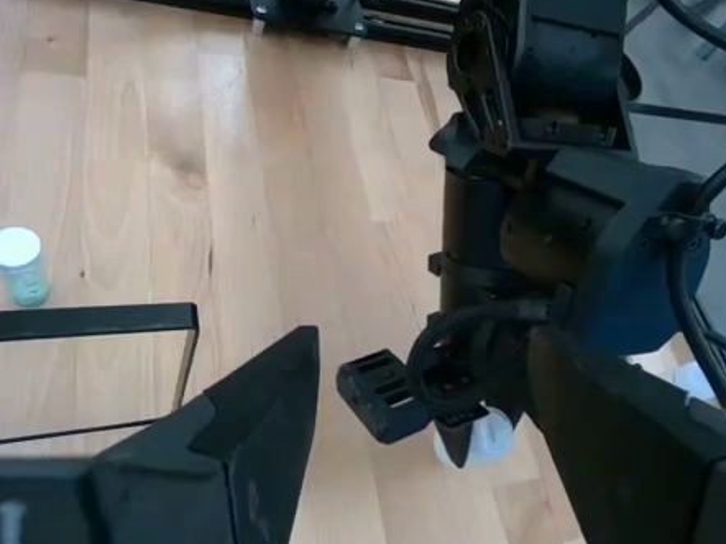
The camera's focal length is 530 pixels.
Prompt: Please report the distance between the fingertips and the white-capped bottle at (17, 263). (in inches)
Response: 11.2 inches

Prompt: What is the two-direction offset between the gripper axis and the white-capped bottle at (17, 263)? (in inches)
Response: left: 8.2 inches, down: 1.8 inches

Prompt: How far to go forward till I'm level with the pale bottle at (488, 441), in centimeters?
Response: 18.9 centimeters

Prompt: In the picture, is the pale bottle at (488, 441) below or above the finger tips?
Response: below

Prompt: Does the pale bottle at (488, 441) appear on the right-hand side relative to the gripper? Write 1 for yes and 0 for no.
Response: 1

